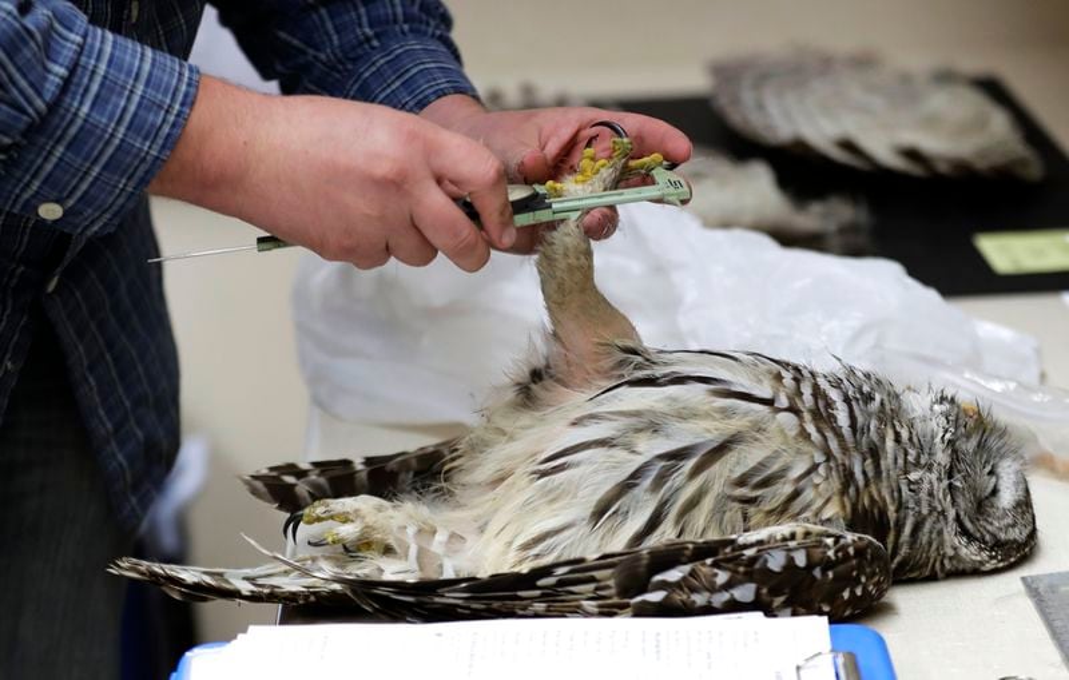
How long is the measuring tool at (525, 207) at its longest point (m)? Number only. 0.240
Let me know the depth of the measuring tool at (525, 207). Answer in m. Number only. 0.824
